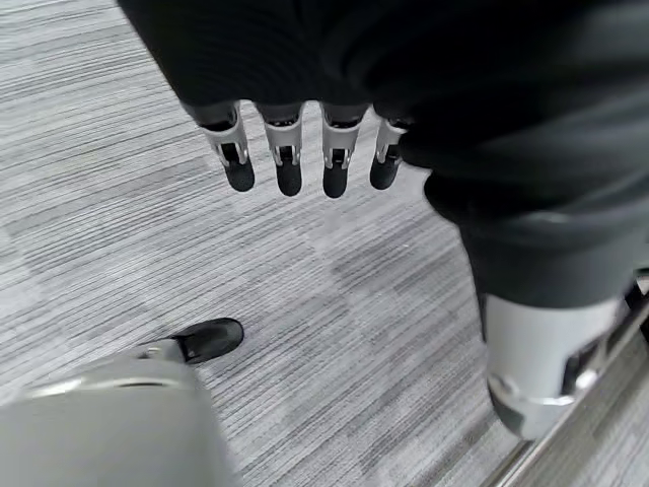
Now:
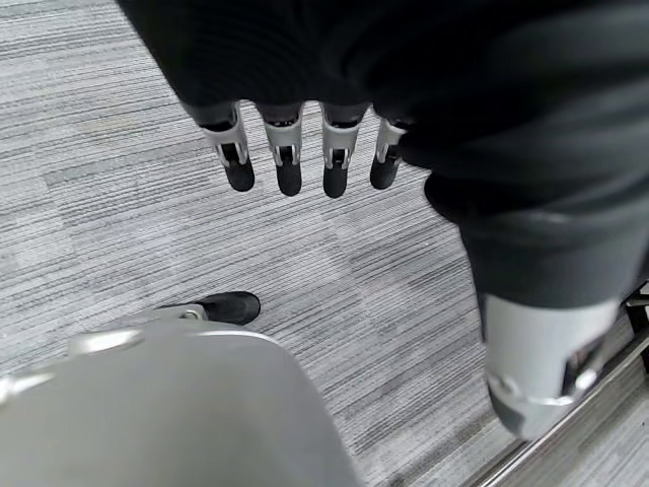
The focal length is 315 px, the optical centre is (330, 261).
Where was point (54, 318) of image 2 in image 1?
[29, 370]
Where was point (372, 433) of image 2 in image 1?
[377, 448]
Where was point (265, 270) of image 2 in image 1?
[245, 293]
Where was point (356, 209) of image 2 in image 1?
[330, 220]
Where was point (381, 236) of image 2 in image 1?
[360, 244]
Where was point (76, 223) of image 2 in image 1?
[43, 270]
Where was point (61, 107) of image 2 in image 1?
[15, 156]
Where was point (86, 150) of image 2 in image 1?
[47, 195]
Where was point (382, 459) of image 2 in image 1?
[391, 474]
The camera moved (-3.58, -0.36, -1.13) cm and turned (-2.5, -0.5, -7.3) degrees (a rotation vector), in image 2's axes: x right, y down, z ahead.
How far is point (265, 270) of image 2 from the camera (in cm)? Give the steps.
Same point in image 1: (245, 293)
Lens distortion: small
Without the rotation = (245, 293) rotated by (2.5, 0.5, 7.3) degrees = (246, 268)
Parallax in x = 246 - 265 = -19 px
Pixels from centre = 246 - 330 = -84 px
Depth = (focal length * move right - pixels from centre * move ahead) / parallax = (315 * (-3.58) - (-84) * (-1.13)) / (-19) = (-1127.7 - 94.92) / (-19) = -1222.62 / (-19) = 64.3 cm
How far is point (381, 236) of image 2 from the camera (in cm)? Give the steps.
Same point in image 1: (360, 244)
Lens distortion: small
Without the rotation = (360, 244) rotated by (2.5, 0.5, 7.3) degrees = (366, 234)
Parallax in x = 366 - 381 = -15 px
Pixels from centre = 366 - 330 = 36 px
Depth = (focal length * move right - pixels from centre * move ahead) / parallax = (315 * (-3.58) - 36 * (-1.13)) / (-15) = (-1127.7 - (-40.68)) / (-15) = -1087.02 / (-15) = 72.5 cm
